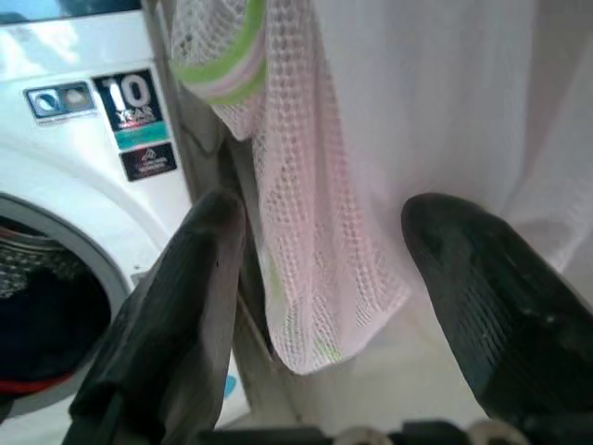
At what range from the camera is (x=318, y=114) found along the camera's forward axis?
9.8cm

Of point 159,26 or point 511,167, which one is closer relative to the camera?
point 511,167

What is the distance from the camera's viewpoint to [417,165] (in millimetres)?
100

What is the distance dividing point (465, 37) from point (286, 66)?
0.136ft

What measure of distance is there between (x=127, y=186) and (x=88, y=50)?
12.1cm

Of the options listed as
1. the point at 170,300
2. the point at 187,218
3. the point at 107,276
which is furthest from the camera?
the point at 107,276

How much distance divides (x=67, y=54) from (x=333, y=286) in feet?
0.960

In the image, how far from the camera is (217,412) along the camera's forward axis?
73mm

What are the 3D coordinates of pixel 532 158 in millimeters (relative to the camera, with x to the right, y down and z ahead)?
(57, -13, 89)

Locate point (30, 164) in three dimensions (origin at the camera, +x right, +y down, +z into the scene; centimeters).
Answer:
(-23.1, -4.3, 32.5)

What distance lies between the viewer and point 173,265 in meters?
0.064

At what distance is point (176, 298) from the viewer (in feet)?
0.194

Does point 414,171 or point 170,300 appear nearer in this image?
point 170,300

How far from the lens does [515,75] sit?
0.084 metres

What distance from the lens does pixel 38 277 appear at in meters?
0.478

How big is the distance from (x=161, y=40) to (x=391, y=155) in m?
0.300

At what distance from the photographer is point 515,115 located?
8.7 cm

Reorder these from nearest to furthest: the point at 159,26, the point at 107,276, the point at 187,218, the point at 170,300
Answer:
the point at 170,300 → the point at 187,218 → the point at 159,26 → the point at 107,276

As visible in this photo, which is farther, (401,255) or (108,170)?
(108,170)

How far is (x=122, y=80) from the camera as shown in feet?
1.052

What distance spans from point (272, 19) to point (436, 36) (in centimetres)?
3.8

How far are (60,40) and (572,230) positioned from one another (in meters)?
0.353

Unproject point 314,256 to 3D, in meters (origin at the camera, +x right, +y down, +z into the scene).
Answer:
(0.007, 0.015, 0.138)
